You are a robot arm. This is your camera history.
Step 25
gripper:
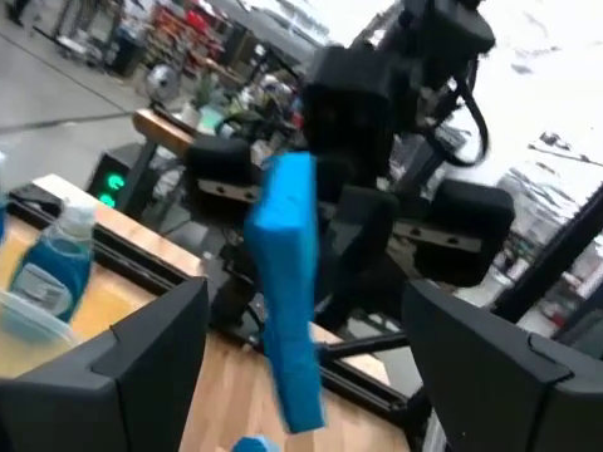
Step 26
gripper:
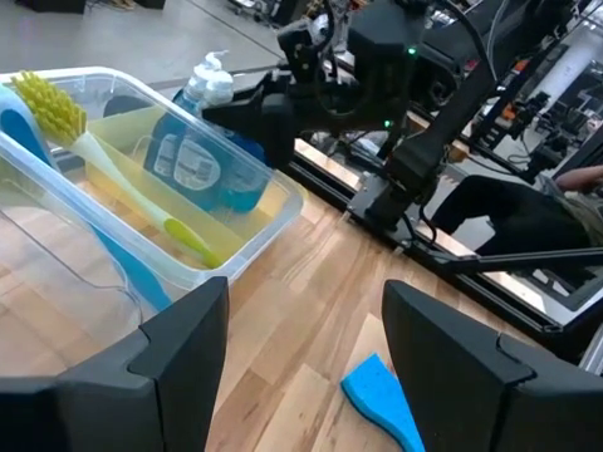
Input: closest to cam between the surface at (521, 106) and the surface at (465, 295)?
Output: The surface at (465, 295)
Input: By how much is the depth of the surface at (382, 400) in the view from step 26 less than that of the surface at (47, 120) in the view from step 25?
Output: 285 cm
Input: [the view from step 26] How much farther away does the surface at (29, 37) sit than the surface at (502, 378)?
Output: 247 cm
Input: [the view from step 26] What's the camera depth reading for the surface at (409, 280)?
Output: 66 cm
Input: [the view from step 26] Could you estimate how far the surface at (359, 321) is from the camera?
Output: 53 cm
